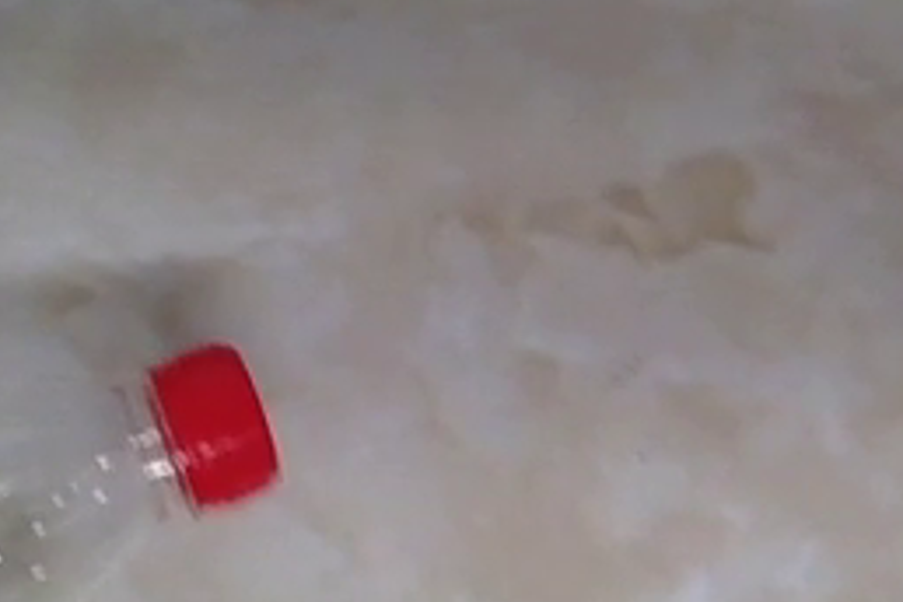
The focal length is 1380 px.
1. To move the red cap @ (208, 404) farther from the middle of the picture, which way would it have to go, right or left?
Left
2. Which way should the wrist camera pan, left or right, to bring the red cap @ (208, 404) to the middle of the image?
Left
